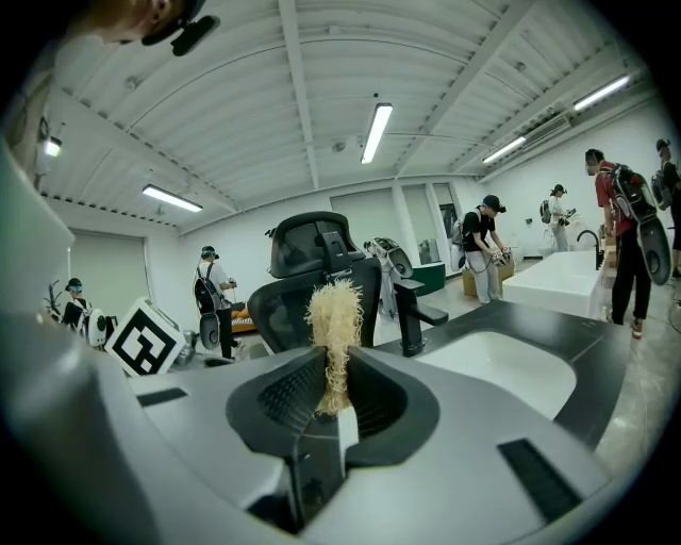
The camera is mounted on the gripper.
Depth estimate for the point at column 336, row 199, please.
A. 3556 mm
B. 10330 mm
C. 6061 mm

A.

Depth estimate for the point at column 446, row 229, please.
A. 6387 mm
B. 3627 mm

B.

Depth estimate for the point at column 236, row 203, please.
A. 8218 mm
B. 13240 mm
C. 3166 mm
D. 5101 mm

C.

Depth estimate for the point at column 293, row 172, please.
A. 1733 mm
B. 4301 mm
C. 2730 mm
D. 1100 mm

C.

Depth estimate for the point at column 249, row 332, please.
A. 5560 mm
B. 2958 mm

B.

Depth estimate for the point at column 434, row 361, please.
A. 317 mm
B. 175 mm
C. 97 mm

A.

